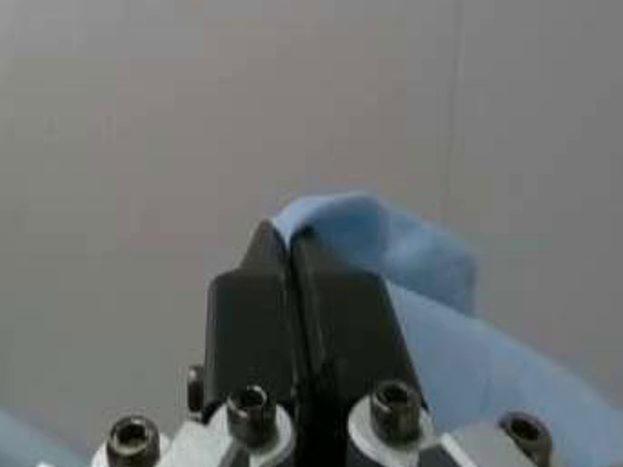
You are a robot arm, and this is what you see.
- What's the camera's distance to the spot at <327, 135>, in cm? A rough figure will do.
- The camera is 77 centimeters from the spot at <327, 135>.
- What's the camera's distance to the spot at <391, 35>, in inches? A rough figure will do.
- Around 28 inches.
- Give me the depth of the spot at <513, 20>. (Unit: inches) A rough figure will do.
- It's roughly 26 inches from the lens.
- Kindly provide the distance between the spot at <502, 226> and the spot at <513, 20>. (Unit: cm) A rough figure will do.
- I get 16 centimeters.
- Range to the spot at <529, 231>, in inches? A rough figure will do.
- Roughly 25 inches.
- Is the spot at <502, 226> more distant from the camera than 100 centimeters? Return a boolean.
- False
